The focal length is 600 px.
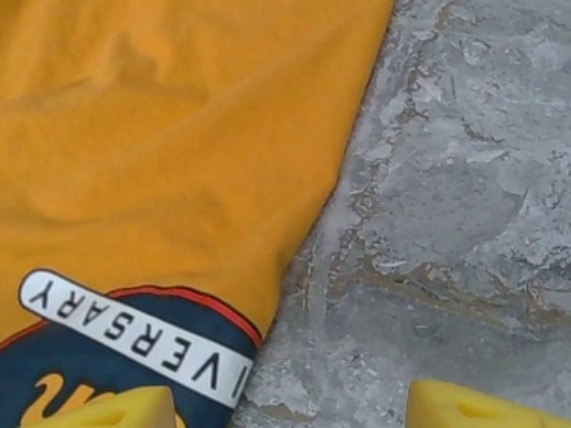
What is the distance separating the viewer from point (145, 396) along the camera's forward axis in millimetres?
87

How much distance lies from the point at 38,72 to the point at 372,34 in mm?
169

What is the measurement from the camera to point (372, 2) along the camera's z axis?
0.277 m

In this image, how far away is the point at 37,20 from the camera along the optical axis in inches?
12.27

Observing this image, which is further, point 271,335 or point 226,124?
point 226,124

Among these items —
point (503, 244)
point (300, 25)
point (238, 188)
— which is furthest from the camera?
point (300, 25)

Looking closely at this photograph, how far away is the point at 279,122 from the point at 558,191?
0.116 metres

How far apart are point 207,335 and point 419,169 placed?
106mm

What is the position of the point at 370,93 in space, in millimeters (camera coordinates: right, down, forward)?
(38, -54, 262)

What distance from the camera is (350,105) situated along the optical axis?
0.257m

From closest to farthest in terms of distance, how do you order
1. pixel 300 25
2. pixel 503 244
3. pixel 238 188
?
pixel 503 244, pixel 238 188, pixel 300 25

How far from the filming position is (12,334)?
0.797 ft

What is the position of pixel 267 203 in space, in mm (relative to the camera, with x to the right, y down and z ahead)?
(-8, -5, 247)

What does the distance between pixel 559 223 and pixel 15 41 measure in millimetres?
277

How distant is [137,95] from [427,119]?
0.438 feet

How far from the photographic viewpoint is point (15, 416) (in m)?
0.223

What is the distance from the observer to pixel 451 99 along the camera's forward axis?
0.824ft

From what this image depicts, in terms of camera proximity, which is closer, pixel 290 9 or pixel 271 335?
pixel 271 335

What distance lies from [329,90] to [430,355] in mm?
120

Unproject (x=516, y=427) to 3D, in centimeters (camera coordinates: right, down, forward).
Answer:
(2.9, 2.7, 7.5)

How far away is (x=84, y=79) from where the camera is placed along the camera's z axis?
29.4 centimetres

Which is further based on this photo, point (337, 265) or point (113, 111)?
point (113, 111)

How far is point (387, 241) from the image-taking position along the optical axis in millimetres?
233
